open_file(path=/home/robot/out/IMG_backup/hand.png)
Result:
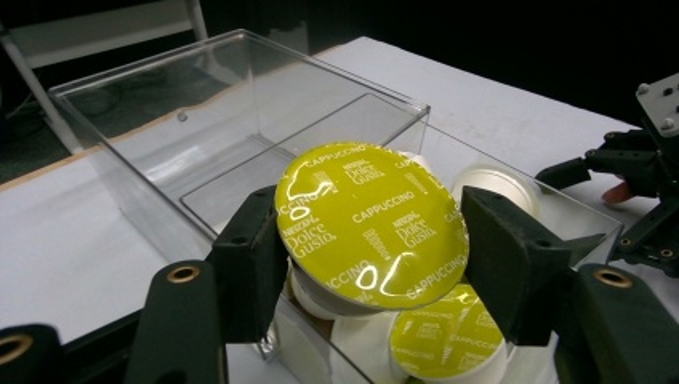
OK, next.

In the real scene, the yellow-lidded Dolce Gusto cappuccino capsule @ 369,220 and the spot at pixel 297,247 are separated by 1.9 cm, point to point.
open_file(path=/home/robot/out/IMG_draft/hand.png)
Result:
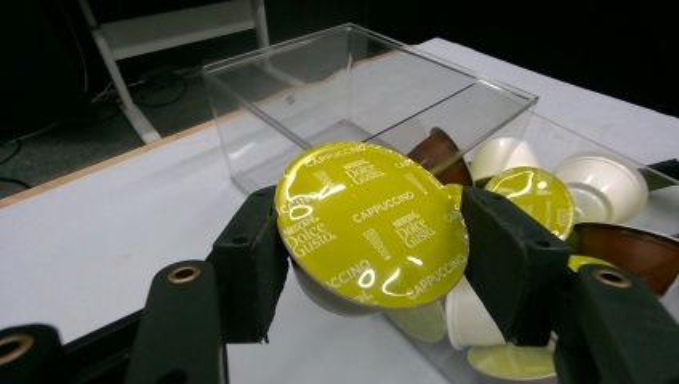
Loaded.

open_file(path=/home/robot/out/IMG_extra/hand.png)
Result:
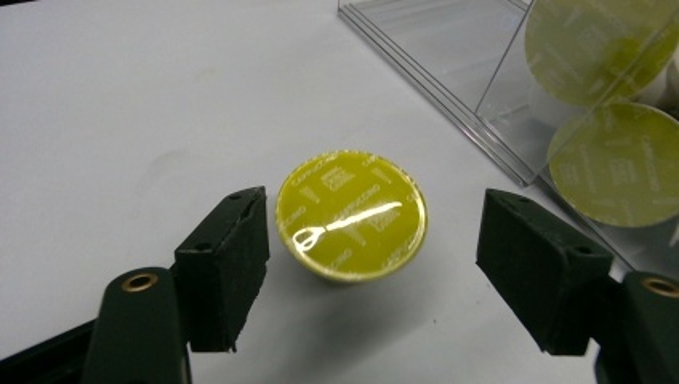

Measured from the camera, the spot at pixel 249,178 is 22.1 cm away.
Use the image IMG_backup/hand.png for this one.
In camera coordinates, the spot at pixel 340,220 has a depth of 8.5 cm.
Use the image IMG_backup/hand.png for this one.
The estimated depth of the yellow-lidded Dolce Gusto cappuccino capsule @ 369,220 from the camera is 8.6 cm.
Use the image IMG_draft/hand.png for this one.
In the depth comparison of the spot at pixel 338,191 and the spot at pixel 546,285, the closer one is the spot at pixel 546,285.
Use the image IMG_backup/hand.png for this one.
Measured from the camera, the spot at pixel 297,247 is 7.9 cm away.
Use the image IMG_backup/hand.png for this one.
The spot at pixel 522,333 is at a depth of 7.2 cm.
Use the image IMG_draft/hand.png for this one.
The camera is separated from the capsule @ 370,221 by 8.6 cm.
